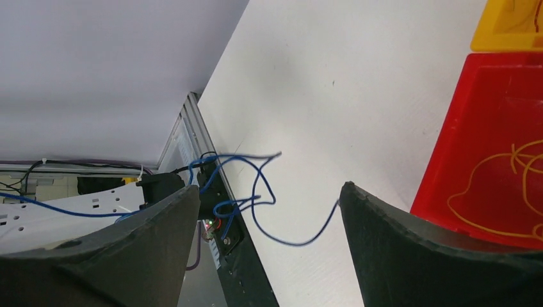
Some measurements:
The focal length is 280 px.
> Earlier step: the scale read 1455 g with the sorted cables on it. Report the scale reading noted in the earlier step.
1455 g
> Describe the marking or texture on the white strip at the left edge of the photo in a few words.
dotted with small dark holes
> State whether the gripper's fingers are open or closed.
open, spread apart
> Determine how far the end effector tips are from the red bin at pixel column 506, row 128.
20.4 cm
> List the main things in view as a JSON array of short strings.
["white tabletop", "red bin", "yellow bin", "yellow cord", "blue cord", "black gripper fingers", "metal frame"]
